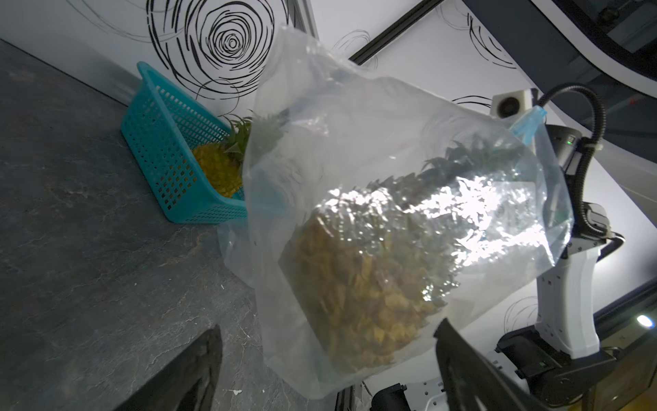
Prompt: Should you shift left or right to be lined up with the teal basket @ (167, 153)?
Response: Left, no doubt.

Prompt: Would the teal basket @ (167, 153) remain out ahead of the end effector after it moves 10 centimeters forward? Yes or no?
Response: Yes.

